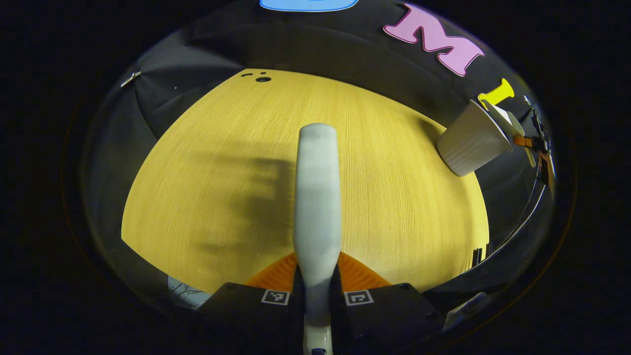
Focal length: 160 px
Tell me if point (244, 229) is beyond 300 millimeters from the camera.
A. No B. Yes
A.
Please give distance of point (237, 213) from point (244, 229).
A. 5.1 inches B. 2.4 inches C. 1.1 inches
C.
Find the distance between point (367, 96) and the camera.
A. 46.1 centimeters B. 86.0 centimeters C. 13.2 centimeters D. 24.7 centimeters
A.
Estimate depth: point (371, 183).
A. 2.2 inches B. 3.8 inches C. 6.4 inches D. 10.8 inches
D.
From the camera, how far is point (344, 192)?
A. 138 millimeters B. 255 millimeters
B.
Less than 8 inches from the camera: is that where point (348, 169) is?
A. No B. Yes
A.
